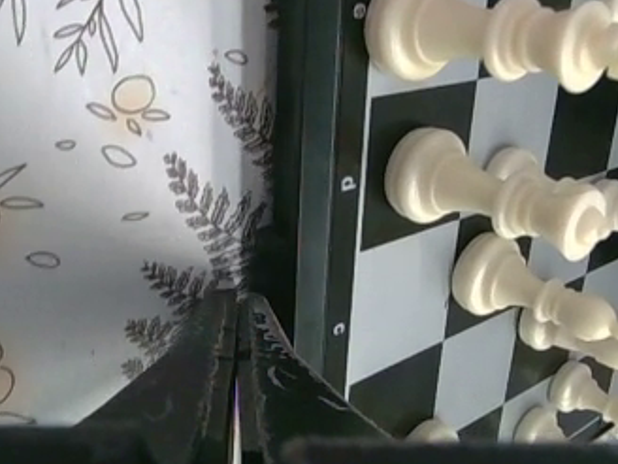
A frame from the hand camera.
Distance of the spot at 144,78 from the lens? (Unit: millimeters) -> 124 millimeters, roughly.
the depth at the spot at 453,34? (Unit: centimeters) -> Around 12.2 centimeters.
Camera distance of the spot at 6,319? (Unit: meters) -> Approximately 0.121 meters.
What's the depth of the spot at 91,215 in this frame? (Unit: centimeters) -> It's roughly 12.5 centimeters from the lens.
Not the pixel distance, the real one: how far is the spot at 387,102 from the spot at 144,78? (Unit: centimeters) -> 4.5 centimeters
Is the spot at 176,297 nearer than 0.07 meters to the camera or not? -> no
